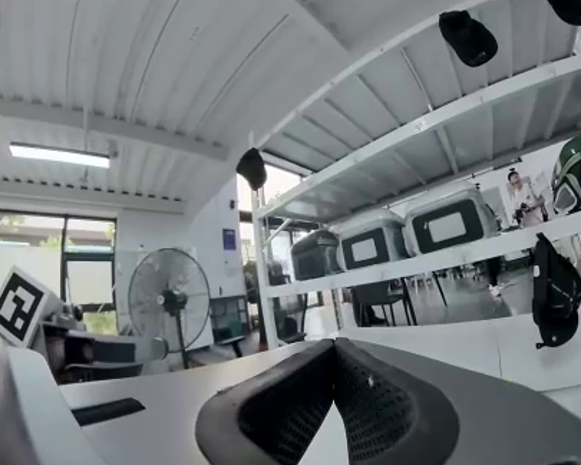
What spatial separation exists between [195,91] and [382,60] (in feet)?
6.244

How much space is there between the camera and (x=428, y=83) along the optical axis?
826mm

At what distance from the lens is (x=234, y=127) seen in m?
2.505

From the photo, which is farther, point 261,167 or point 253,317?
point 253,317

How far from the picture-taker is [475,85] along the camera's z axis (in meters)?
0.775

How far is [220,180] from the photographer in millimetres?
3296

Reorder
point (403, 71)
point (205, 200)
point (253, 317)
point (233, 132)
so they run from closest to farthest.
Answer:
point (403, 71) → point (233, 132) → point (205, 200) → point (253, 317)

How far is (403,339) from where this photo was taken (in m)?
0.899

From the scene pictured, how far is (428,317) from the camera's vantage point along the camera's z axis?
236.3 cm

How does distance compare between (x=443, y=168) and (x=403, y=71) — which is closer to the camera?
(x=403, y=71)

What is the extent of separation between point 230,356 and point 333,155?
307.8 cm

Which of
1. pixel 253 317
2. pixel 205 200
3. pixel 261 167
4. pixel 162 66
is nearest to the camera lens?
pixel 261 167

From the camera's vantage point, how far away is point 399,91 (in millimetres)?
897

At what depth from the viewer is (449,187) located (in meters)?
0.627

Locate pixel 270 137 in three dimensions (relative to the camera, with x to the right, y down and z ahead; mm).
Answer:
(-126, -542, 1194)

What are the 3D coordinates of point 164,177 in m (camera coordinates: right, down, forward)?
(-2.074, -0.885, 3.355)

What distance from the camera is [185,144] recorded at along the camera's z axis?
8.299 feet

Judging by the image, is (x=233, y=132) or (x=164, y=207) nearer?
(x=233, y=132)

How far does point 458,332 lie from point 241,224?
484.2 centimetres

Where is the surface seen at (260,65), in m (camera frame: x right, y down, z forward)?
(-0.330, -1.514, 1.723)

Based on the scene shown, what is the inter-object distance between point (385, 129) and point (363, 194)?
491mm

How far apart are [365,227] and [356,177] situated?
233mm

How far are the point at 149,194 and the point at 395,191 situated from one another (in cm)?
420.0
